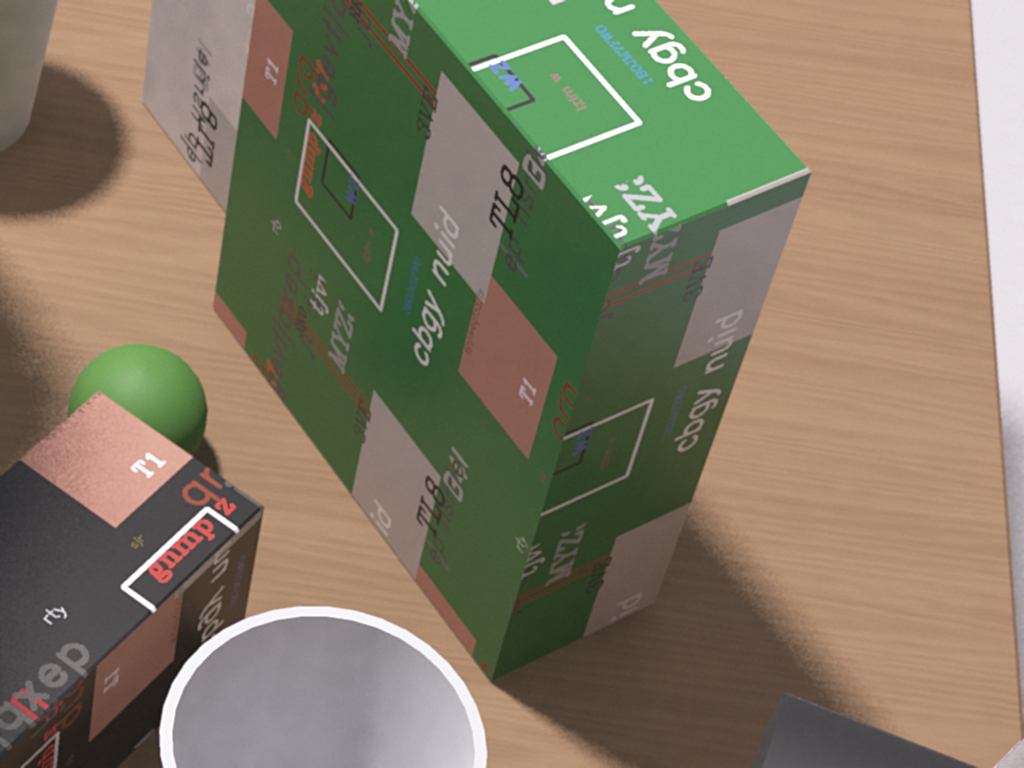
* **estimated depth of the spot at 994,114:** 205.5 centimeters
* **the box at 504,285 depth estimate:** 76.9 centimeters
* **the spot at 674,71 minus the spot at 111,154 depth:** -21.8 centimeters
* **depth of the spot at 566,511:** 80.7 centimeters
